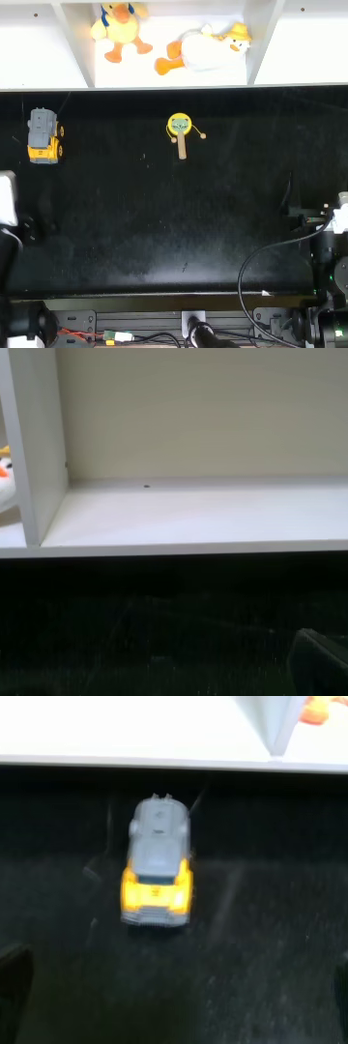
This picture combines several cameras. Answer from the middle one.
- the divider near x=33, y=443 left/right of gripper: Left
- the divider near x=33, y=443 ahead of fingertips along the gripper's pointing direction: 0.233 meters
